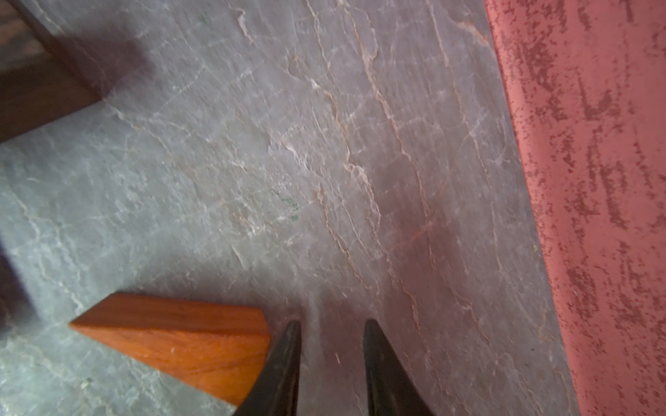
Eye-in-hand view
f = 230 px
In this picture, how far from the camera is the orange-brown wedge near (187, 338)? 3.0 inches
distance from camera to the surface at (92, 54)? 3.7 inches
How far is the surface at (87, 133) from me, looking through this camera? 3.6 inches
Please compare the surface at (411, 51) and the surface at (60, 103) and say which is nearer to the camera. the surface at (60, 103)
Depth estimate for the surface at (107, 28), please. 3.8 inches
Which lies at the greater depth: the surface at (580, 332) or the surface at (511, 214)? the surface at (580, 332)
Estimate the distance that separates the orange-brown wedge near (187, 338) and the surface at (92, 54). 4.3 inches
